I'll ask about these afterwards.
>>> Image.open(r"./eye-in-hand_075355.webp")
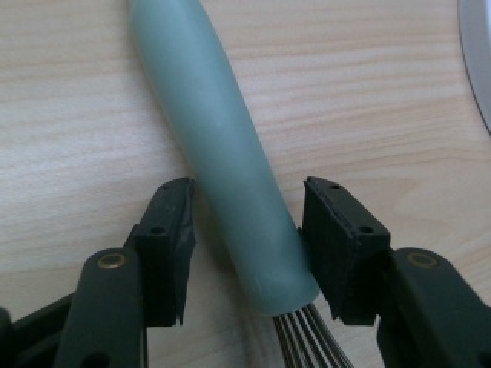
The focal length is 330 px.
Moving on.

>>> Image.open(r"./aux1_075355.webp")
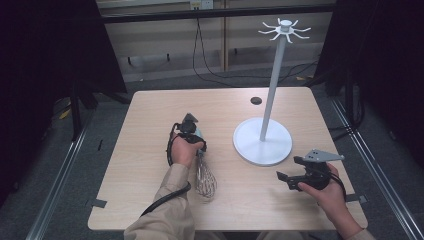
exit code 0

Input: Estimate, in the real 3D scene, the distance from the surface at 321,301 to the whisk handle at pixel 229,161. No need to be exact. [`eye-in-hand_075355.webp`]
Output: approximately 65 mm
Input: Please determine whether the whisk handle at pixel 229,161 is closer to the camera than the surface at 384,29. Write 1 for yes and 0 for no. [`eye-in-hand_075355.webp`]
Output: 1
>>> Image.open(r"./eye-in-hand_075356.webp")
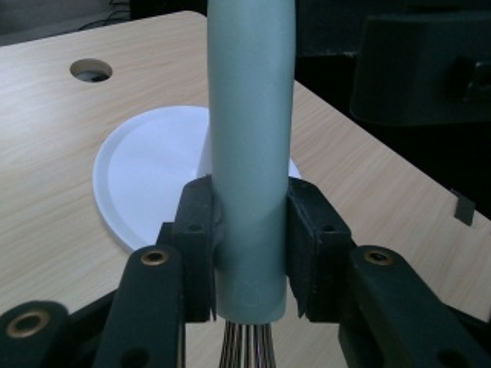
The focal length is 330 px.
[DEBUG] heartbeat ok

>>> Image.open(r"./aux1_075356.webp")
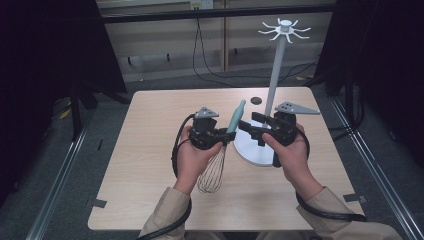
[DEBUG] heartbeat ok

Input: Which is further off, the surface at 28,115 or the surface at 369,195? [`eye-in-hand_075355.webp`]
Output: the surface at 369,195
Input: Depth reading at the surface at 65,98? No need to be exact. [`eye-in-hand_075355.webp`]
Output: approximately 102 mm
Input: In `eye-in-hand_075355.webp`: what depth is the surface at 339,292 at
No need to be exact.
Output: approximately 78 mm
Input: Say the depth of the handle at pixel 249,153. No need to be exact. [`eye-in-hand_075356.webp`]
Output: approximately 80 mm
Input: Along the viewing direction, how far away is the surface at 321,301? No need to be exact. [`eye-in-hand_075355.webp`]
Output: approximately 119 mm
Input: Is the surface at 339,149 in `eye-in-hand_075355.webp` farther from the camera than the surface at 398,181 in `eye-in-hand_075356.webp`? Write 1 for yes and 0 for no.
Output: 0
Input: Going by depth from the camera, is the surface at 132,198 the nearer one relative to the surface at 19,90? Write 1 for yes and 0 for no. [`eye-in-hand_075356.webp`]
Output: 1
